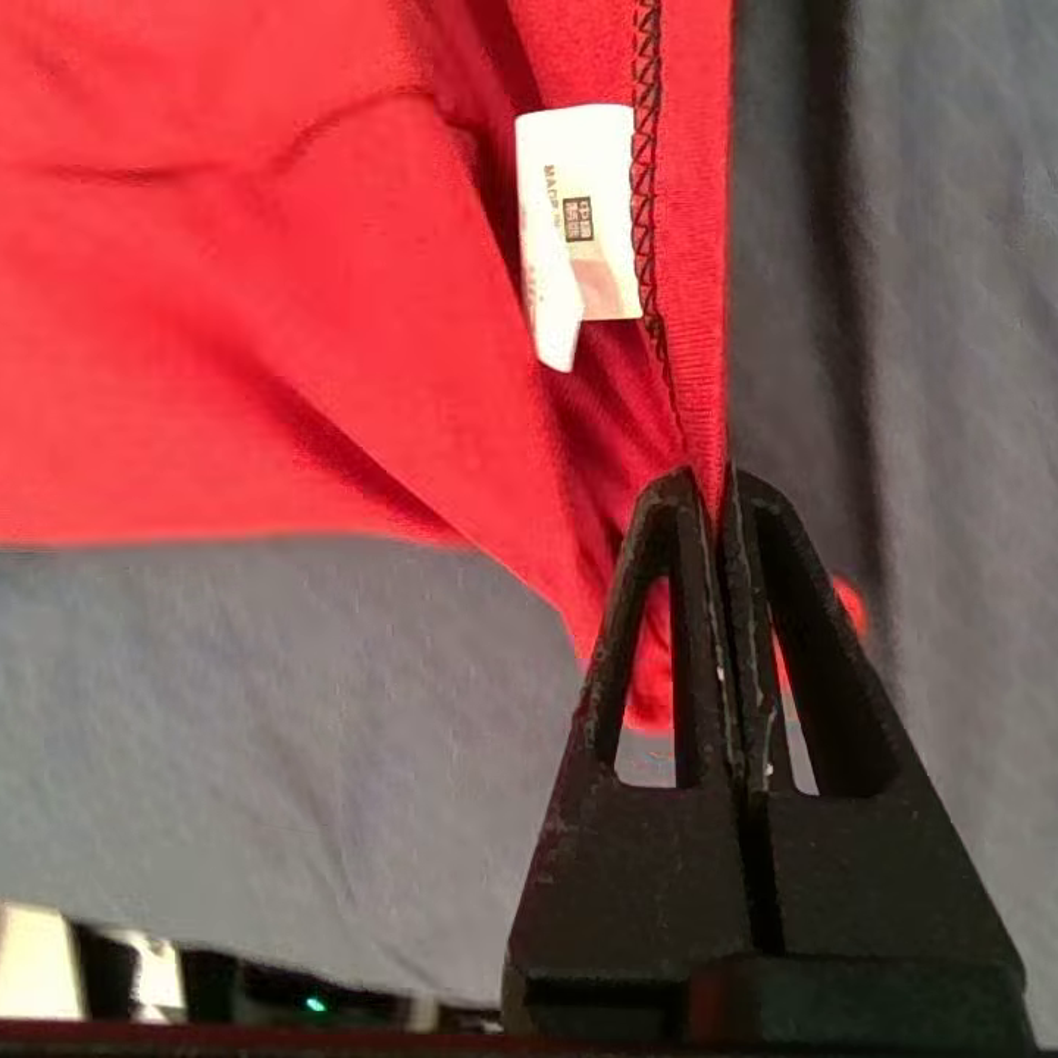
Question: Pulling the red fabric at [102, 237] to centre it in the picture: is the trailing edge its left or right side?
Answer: left

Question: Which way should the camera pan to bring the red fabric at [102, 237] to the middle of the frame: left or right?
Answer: left

